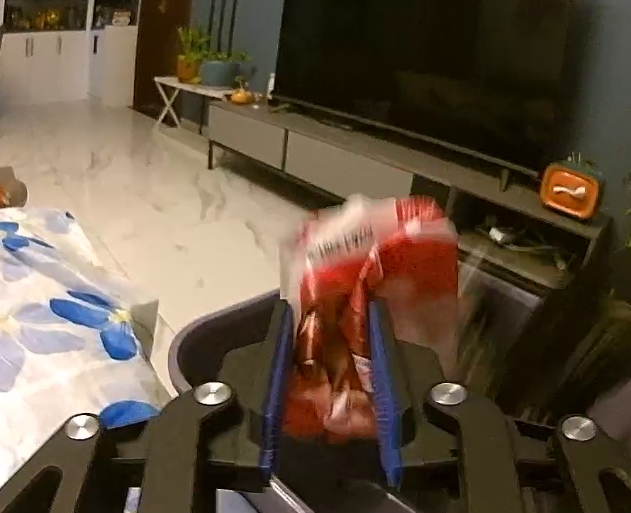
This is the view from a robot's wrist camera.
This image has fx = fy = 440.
So how much further back is pixel <114, 17> than pixel <33, 314>, then? (Unit: cm) Digits only. 332
How much farther than pixel <40, 208> is pixel <476, 79> from the camera? (Unit: cm) Digits only. 94
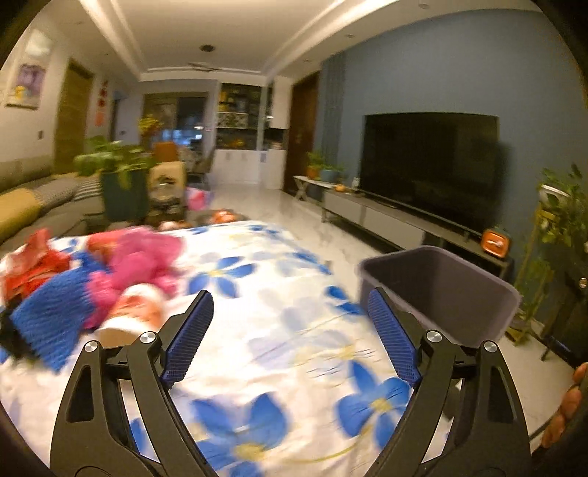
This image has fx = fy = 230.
So how much further back is pixel <214, 50> than pixel <125, 152>, then? (Unit: cm) Digits only. 225
How much farther than pixel <278, 48> is pixel <242, 60> from the camera? (Unit: cm) Digits only. 47
